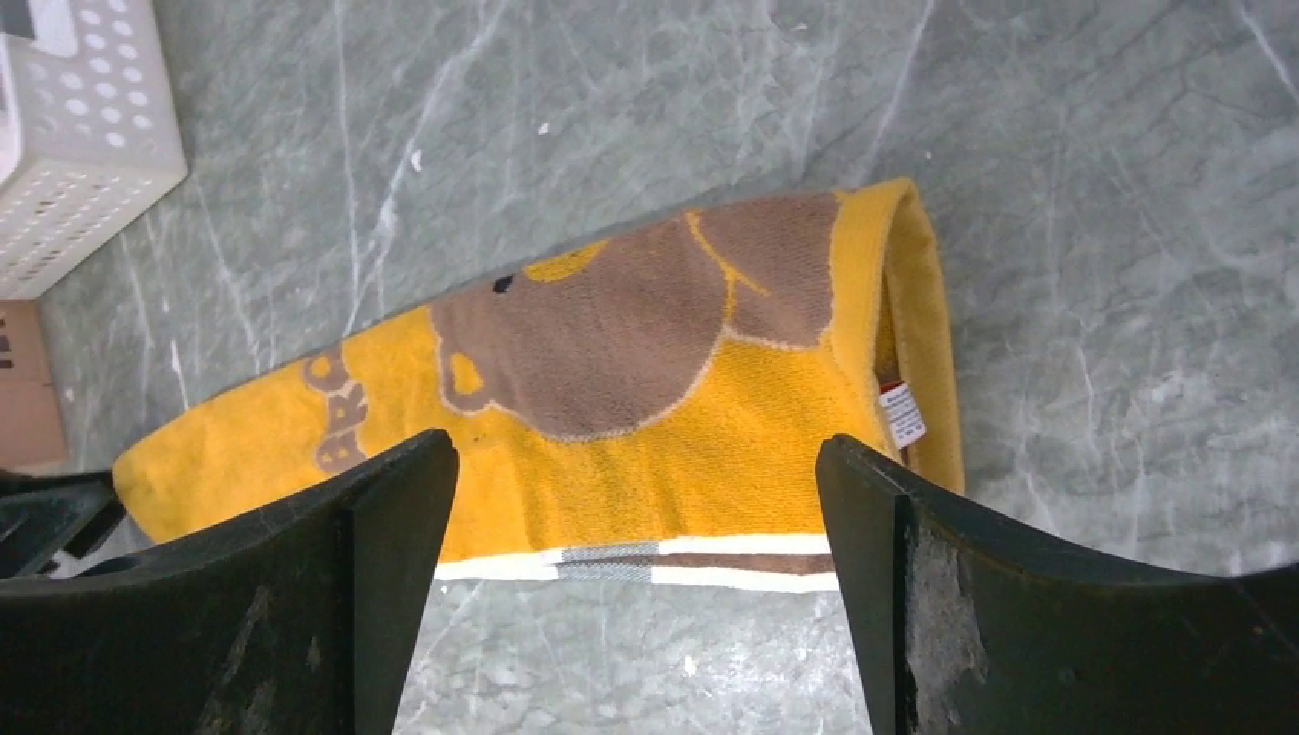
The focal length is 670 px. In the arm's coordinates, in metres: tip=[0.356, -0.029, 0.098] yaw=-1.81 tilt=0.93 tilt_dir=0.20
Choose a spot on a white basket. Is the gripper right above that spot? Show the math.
White basket: at (92, 153)
Where the gripper would land: (765, 410)
Offset right in the image ≈ -0.374 m
Offset up in the image ≈ 0.124 m
Image right, in the arm's axes = (cos(yaw), sin(yaw)) = (cos(-1.81), sin(-1.81)) = (-0.237, -0.972)
Image up, in the arm's axes = (-sin(yaw), cos(yaw)) = (0.972, -0.237)
Move = offset right × image right + offset up × image up = -0.374 × (-0.237, -0.972) + 0.124 × (0.972, -0.237) = (0.209, 0.334) m
Goal = tip + move = (0.356, -0.029) + (0.209, 0.334) = (0.565, 0.305) m
Distance to move = √(0.209² + 0.334²) = 0.394 m
Lined up (within 0.02 m)? 0.394 ≥ 0.02, so no
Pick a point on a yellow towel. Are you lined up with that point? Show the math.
Yellow towel: at (638, 375)
Where the gripper would land: (765, 410)
Offset right in the image ≈ -0.049 m
Offset up in the image ≈ 0.010 m
Image right, in the arm's axes = (cos(yaw), sin(yaw)) = (cos(-1.81), sin(-1.81)) = (-0.237, -0.972)
Image up, in the arm's axes = (-sin(yaw), cos(yaw)) = (0.972, -0.237)
Move = offset right × image right + offset up × image up = -0.049 × (-0.237, -0.972) + 0.010 × (0.972, -0.237) = (0.021, 0.045) m
Goal = tip + move = (0.356, -0.029) + (0.021, 0.045) = (0.377, 0.016) m
Distance to move = √(0.021² + 0.045²) = 0.050 m
Lined up (within 0.02 m)? 0.050 ≥ 0.02, so no
